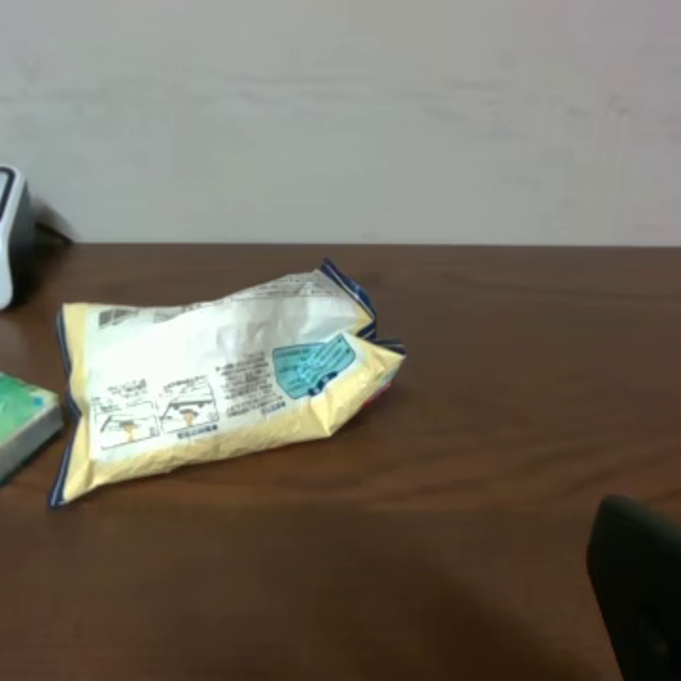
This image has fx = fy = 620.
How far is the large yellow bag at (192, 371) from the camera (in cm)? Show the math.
Actual span ≈ 18.0 cm
Edge pixels: (69, 403), (375, 324)
Span in the image = √((375 - 69)² + (403 - 324)²) = 316 px
Depth = focal length · actual span / span in the image = 620 · 18.0 / 316 = 35.3 cm
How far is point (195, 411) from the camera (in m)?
0.322
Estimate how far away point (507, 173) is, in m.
0.563
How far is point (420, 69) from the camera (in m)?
0.519
